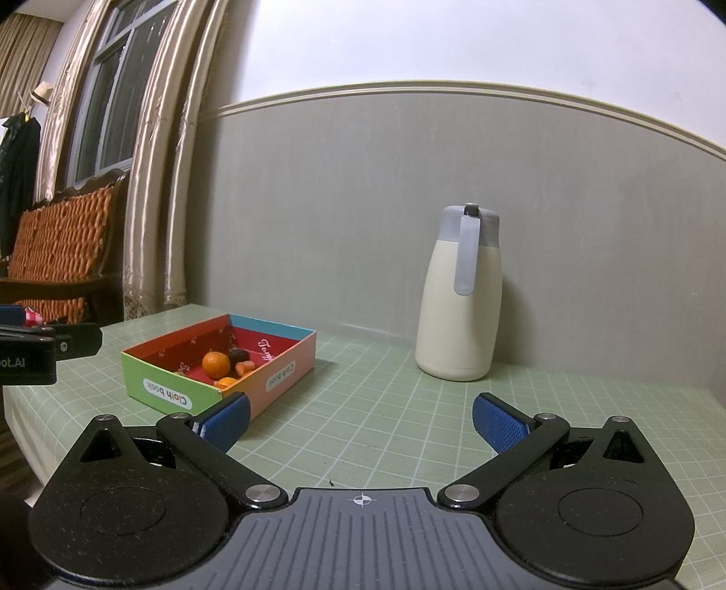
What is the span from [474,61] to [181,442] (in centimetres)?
80.1

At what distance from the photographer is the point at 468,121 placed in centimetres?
57.6

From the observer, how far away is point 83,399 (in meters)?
0.31

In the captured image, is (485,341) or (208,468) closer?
(208,468)

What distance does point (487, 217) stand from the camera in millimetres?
468

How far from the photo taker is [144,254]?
2.414ft

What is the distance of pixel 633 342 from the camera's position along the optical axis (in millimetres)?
522

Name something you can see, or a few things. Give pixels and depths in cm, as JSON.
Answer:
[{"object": "cream jug", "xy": [458, 295], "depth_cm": 48.0}]

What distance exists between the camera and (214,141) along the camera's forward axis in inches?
31.10

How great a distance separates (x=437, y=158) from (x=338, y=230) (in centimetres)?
25.4

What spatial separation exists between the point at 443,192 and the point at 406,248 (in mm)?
135

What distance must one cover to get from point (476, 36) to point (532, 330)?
0.65m

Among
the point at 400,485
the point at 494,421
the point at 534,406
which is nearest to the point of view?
the point at 494,421

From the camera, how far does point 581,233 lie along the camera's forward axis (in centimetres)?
53.6

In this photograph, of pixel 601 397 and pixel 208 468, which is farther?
pixel 601 397

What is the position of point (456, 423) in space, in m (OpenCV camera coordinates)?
(0.116, 0.132, 0.387)

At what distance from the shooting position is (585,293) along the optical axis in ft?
1.81

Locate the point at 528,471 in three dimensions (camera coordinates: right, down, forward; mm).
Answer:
(38, 35, 64)
